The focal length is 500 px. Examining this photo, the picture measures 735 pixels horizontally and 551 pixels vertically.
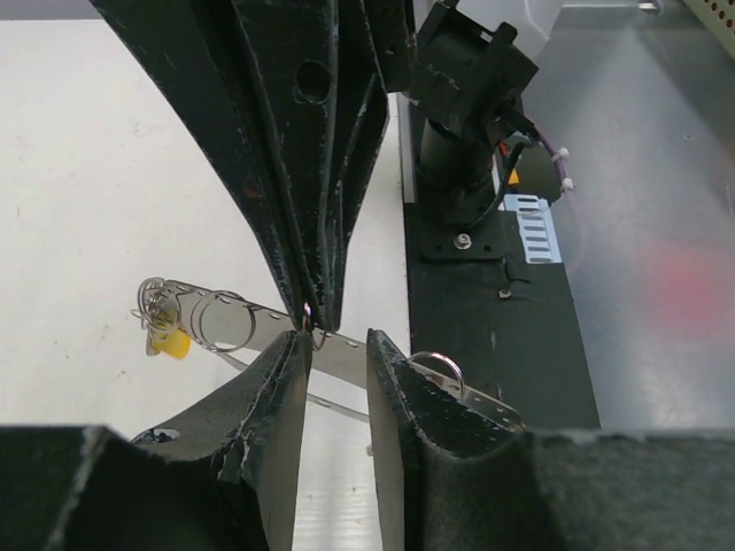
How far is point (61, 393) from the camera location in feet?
1.13

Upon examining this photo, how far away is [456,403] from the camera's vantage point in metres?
0.09

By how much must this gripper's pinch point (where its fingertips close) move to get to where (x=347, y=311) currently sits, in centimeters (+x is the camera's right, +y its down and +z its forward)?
(-0.6, 0.8, 23.7)

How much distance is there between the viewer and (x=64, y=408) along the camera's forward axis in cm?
34.0

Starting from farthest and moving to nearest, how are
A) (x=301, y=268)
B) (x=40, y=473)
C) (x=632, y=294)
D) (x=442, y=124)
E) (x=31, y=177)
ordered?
(x=31, y=177) > (x=632, y=294) > (x=442, y=124) > (x=301, y=268) > (x=40, y=473)

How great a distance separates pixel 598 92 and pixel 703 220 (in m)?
0.17

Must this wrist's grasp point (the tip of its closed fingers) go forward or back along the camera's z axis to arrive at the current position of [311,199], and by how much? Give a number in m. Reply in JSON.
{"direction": "back", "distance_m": 0.020}

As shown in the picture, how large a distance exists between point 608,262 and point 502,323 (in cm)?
11.0

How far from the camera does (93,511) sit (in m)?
0.03

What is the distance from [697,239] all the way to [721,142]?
12.7cm

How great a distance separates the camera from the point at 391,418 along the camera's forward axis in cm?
8.2

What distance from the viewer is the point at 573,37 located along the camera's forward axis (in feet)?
1.85

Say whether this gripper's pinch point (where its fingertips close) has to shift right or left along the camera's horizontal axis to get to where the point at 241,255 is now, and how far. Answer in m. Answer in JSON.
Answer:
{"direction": "left", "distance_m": 0.095}

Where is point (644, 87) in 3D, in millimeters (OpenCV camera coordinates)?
(285, -193, 527)

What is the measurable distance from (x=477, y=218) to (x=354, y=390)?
0.18 meters

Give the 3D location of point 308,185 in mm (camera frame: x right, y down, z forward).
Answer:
(-15, -23, 127)

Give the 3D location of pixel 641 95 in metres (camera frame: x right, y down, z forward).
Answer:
(0.277, -0.183, 0.520)

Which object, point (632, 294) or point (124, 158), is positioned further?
point (124, 158)

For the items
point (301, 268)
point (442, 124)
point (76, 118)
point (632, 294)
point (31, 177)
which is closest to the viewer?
point (301, 268)

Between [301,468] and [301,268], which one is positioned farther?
[301,468]

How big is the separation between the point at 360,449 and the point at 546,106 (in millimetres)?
382

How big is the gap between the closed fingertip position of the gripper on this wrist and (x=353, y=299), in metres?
0.24

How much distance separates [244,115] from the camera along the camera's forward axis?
0.385 feet

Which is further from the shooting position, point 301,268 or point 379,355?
point 301,268

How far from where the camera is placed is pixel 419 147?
18.13 inches

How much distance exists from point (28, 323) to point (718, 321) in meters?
0.54

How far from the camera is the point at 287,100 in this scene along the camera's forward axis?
113 mm
